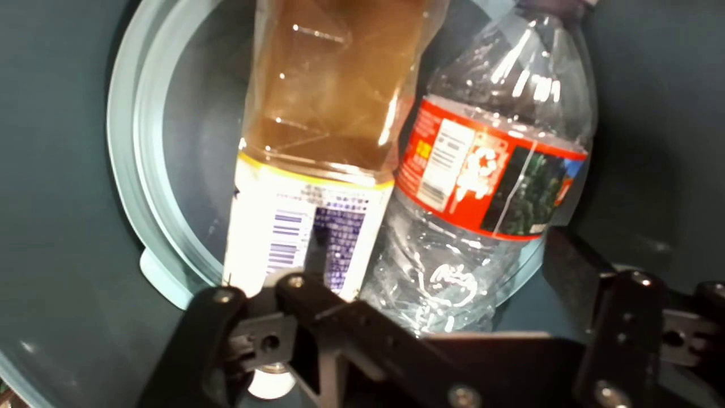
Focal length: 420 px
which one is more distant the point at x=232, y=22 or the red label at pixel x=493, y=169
The point at x=232, y=22
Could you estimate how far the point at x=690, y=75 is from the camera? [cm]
14.0 centimetres
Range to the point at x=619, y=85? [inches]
6.6 inches
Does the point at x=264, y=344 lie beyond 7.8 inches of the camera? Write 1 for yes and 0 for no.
0
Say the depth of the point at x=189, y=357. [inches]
3.4 inches
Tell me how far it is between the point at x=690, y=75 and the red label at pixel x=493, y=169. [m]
0.072 metres
